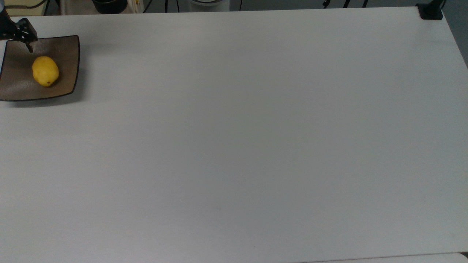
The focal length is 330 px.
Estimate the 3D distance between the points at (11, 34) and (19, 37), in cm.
1.9
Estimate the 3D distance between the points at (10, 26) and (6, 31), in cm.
2.0
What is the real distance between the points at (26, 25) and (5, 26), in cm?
5.0
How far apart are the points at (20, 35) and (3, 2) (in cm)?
11.4
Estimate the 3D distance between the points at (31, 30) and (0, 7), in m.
0.101
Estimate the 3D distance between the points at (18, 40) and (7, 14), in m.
0.077
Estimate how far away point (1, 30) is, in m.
0.760
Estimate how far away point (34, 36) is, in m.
0.836
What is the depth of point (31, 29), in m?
0.832
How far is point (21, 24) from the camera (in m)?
0.801
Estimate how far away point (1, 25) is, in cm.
75.3
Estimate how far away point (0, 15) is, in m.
0.736
